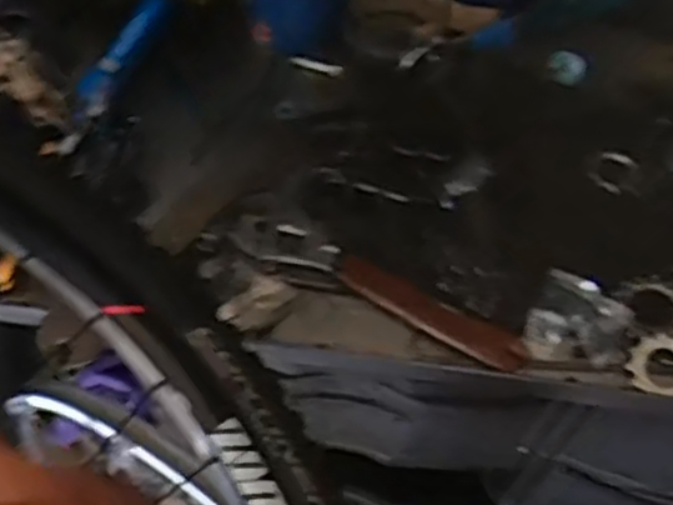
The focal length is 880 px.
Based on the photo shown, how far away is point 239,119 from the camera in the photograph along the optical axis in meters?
0.737

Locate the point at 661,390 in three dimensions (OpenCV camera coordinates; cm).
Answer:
(22.0, 9.4, 62.0)

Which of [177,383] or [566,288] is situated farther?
[566,288]

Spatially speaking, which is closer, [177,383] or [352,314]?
[177,383]

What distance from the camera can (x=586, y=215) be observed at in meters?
0.686

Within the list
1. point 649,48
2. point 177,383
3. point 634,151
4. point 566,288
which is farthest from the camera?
point 649,48

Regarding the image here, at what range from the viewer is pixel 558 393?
0.625 meters

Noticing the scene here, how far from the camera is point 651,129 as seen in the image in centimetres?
71.8

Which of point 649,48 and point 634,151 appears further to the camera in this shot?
point 649,48

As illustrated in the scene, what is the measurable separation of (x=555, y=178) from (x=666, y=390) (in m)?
0.182

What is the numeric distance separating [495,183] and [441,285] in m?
0.093

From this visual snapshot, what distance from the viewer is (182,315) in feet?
1.906

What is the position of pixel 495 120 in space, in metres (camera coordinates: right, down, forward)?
(0.127, -0.107, 0.720)

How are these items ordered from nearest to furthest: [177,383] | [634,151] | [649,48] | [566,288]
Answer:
[177,383] → [566,288] → [634,151] → [649,48]

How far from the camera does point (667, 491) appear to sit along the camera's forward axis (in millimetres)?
807

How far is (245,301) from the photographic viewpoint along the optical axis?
0.642 metres

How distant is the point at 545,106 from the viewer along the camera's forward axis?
0.737 m

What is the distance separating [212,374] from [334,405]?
20.0 centimetres

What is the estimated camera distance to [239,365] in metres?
0.571

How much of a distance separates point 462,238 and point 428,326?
8.4 centimetres

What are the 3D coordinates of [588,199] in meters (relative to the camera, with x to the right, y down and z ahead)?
(0.195, -0.041, 0.700)

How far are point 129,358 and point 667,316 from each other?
37.6 cm

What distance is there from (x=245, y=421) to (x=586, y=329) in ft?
0.811
